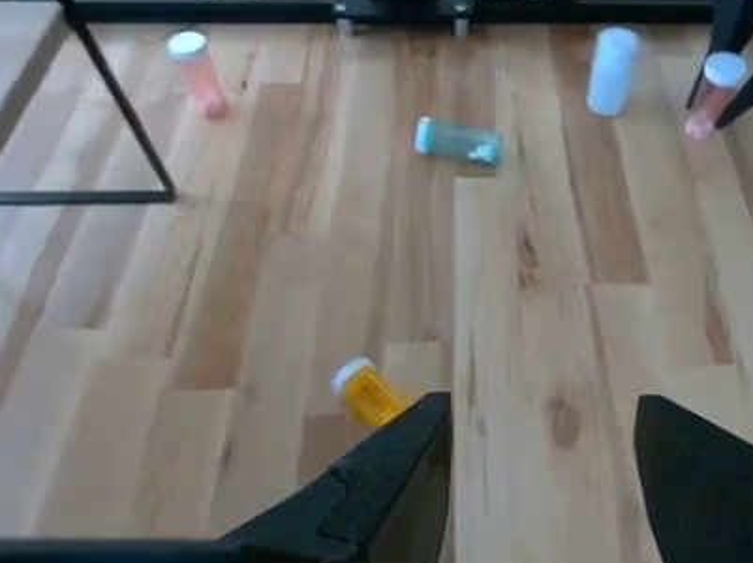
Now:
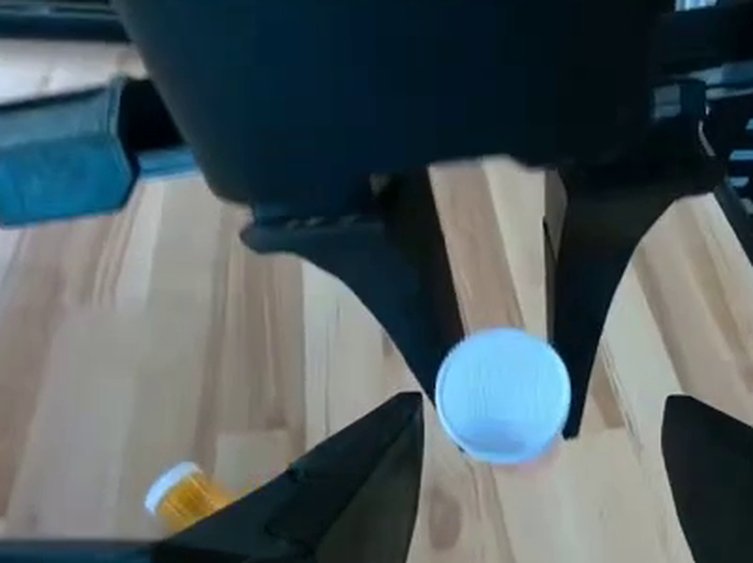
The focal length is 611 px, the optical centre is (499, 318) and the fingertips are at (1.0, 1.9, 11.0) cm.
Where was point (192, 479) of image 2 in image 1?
[367, 371]
